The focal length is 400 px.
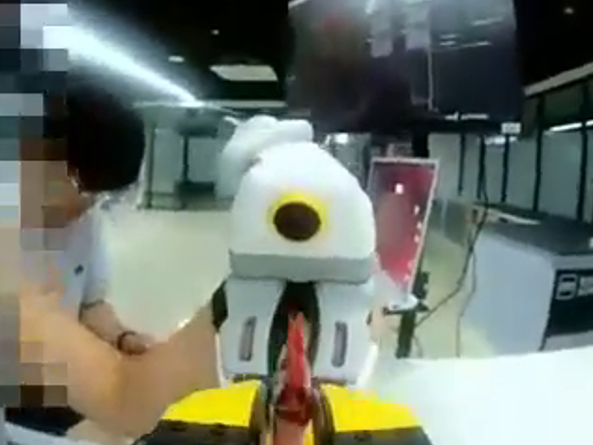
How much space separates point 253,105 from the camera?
4.732 metres

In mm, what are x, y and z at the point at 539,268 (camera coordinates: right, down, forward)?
(1381, 280, 1938)

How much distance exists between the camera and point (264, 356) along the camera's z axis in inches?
7.24

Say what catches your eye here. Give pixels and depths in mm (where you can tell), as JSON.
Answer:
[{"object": "table", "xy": [550, 427], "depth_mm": 444}, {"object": "pouch", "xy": [290, 427]}]

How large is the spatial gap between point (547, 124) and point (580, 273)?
290.9 centimetres

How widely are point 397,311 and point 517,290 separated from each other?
1.929 m

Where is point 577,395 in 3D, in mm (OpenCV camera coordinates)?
(486, 309, 511)

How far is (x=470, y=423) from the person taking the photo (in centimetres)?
49.3

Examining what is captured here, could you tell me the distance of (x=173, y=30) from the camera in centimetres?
357.1

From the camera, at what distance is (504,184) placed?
4596mm

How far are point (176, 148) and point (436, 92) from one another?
4.483 m

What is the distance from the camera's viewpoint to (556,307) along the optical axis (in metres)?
1.815

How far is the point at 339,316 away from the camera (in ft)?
0.639

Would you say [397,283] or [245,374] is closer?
[245,374]

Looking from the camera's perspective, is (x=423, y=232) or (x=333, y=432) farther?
(x=423, y=232)

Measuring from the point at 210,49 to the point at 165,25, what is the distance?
28.40 inches

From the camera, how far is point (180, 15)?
325.2cm
